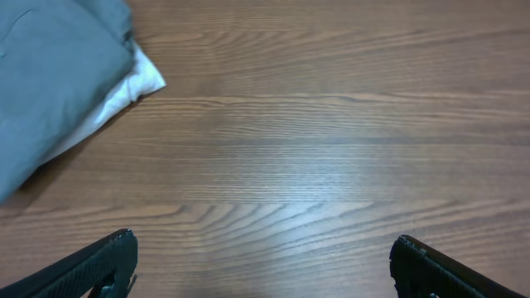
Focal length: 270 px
Getting the TCP in line with the grey cloth at 67,40 takes 247 millimeters to the left and 49 millimeters up.
The estimated depth of the grey cloth at 67,40 from the camera is 332 millimeters.
